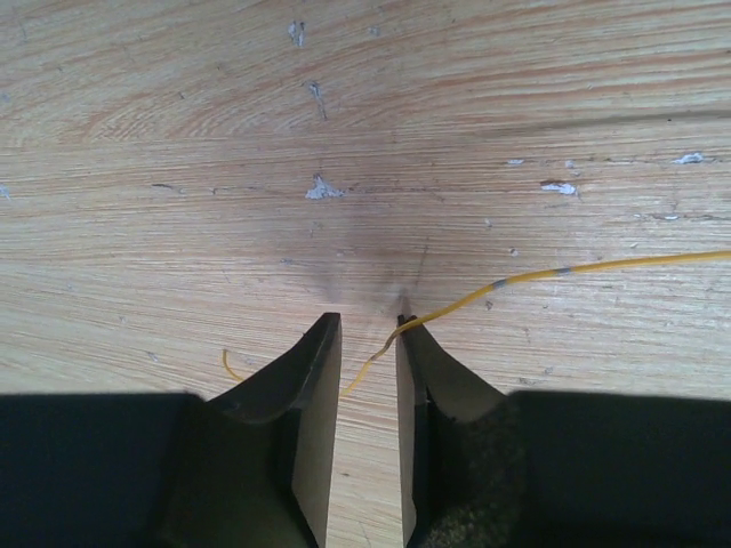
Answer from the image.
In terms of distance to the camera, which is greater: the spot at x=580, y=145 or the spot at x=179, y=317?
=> spot at x=179, y=317
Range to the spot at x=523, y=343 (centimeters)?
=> 14.6
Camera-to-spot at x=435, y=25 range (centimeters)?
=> 10.3
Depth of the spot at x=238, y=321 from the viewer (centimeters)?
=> 18.4
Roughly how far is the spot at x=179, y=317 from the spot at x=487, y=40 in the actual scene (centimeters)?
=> 16.0
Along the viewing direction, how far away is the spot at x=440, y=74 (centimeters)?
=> 10.9
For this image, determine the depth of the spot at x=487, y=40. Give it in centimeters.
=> 10.2
